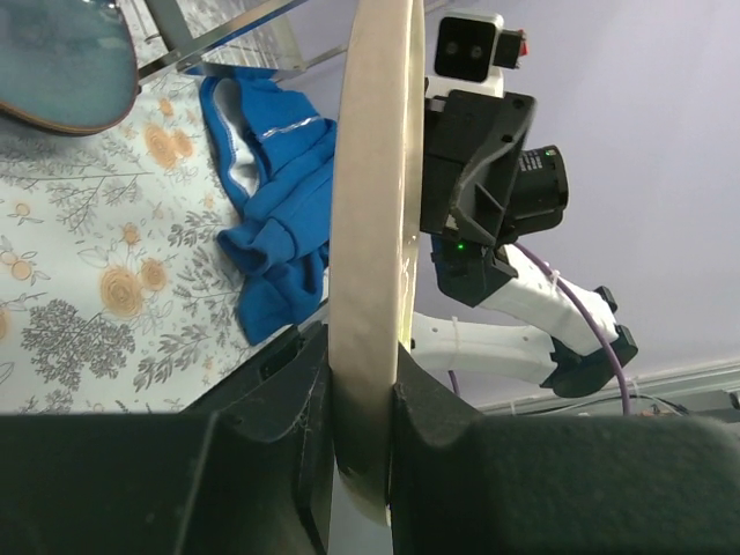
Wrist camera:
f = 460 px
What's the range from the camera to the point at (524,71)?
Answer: approx. 72.1 centimetres
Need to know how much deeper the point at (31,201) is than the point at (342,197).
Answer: approx. 19.9 centimetres
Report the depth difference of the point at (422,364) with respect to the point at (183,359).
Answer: approx. 15.8 centimetres
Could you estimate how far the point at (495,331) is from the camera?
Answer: approx. 56.8 centimetres
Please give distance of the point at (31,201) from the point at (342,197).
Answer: approx. 29.5 centimetres
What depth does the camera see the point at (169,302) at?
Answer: approx. 39.8 centimetres
